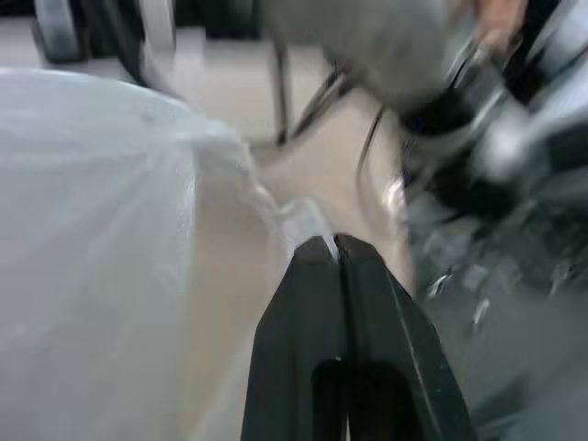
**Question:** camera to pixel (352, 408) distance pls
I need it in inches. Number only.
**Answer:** 2.4

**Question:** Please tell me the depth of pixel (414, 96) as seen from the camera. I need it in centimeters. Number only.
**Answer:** 20.1

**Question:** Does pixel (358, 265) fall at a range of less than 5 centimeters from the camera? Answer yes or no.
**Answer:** No

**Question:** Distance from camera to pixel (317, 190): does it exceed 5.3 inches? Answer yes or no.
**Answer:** Yes

